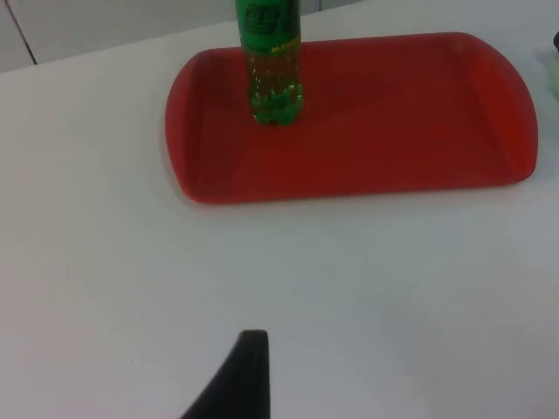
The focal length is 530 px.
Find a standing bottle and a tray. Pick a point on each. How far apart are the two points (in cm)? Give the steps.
Standing bottle: at (272, 61), depth ≈ 52.9 cm
Tray: at (419, 131), depth ≈ 57.2 cm
Offset across the image ≈ 16.7 cm
Depth offset = 57.2 - 52.9 = 4.3 cm
Total distance = √(offset across the image² + depth offset²) = √(16.7² + 4.3²) = 17.2 cm
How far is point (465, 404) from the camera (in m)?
0.391
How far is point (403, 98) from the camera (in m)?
0.608
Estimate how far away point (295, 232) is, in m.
0.497
